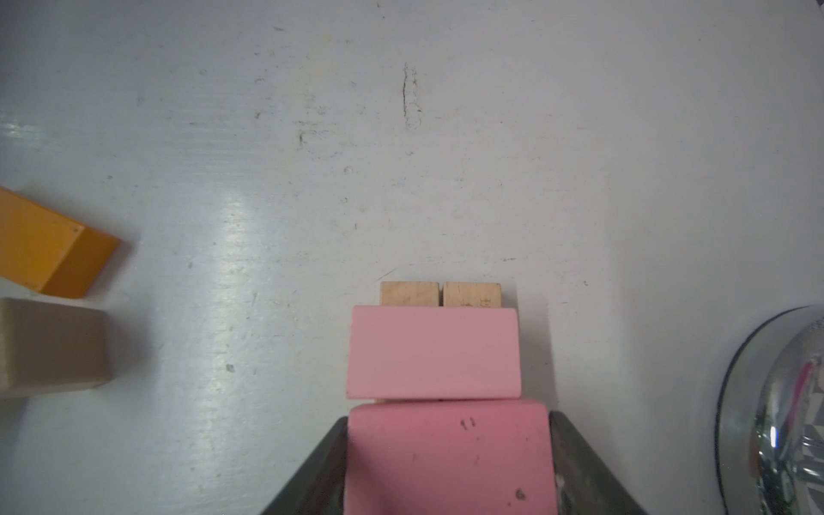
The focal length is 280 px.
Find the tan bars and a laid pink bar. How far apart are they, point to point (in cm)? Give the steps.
Tan bars: at (409, 294), depth ≈ 11.9 cm
Laid pink bar: at (434, 352), depth ≈ 10.0 cm
Gap across the image ≈ 2.1 cm
Depth gap = 11.9 - 10.0 = 1.9 cm
Total distance = √(gap across the image² + depth gap²) = √(2.1² + 1.9²) = 2.8 cm
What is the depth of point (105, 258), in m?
0.128
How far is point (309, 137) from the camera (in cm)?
15.4
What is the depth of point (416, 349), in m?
0.100
